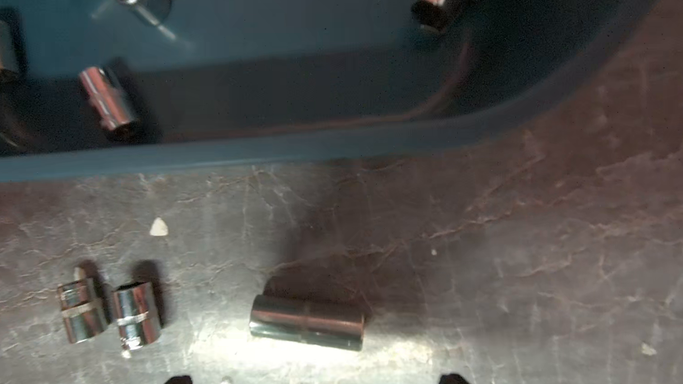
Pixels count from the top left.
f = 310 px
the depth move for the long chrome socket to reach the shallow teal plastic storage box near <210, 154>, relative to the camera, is closer
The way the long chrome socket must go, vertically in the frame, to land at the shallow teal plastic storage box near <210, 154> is up.
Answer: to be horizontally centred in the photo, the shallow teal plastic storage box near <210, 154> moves right.
